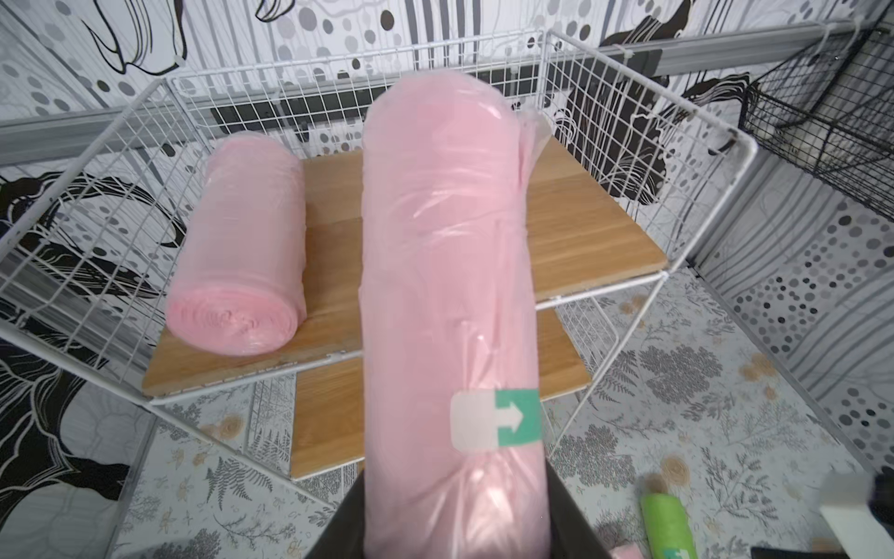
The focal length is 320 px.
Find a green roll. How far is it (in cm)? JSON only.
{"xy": [666, 519], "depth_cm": 41.3}
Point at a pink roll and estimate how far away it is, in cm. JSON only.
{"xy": [237, 311], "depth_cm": 13.8}
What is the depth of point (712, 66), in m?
0.418
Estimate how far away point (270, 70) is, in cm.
34.7
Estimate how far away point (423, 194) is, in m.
0.081
